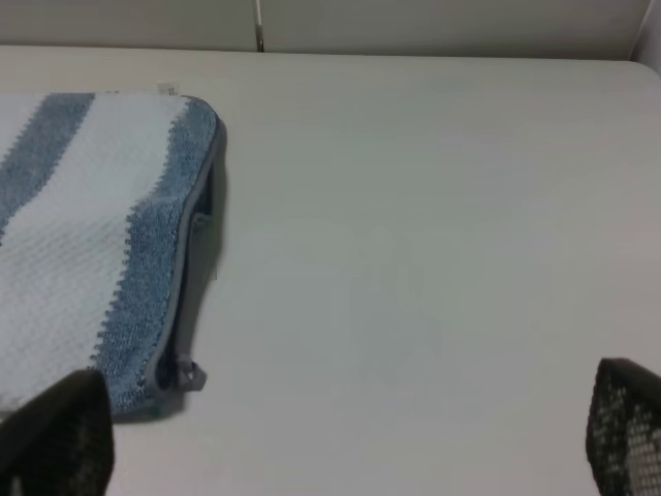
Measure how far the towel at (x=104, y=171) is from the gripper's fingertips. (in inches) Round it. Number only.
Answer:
18
